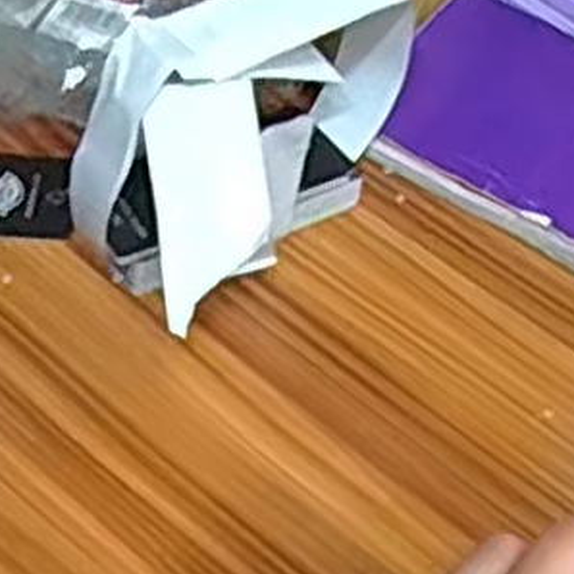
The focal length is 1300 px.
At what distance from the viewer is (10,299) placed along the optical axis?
1.731ft

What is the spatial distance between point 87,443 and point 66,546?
4.1 centimetres

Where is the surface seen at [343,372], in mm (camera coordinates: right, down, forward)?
(23, 34, 519)

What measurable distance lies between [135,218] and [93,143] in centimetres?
3.4

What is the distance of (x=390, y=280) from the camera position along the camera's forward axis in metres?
0.547

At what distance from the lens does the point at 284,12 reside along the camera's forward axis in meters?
0.505

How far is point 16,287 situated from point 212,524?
13.2cm

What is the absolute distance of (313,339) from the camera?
526 millimetres

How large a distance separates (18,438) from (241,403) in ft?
0.274

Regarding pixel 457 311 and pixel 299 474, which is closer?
pixel 299 474

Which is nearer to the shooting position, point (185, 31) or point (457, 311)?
point (185, 31)

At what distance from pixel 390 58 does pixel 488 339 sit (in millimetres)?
130

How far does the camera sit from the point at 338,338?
0.528 m

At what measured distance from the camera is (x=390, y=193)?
0.571 meters

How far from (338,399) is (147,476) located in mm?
81

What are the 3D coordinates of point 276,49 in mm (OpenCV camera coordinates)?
(-4, -92, 496)

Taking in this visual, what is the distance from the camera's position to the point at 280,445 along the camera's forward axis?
49.5 cm

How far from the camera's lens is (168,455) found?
0.485m

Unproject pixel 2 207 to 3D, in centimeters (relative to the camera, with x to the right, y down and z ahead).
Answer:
(-12.2, -3.5, 56.1)

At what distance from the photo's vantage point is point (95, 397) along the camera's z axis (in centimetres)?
49.8

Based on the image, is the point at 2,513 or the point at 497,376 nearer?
the point at 2,513
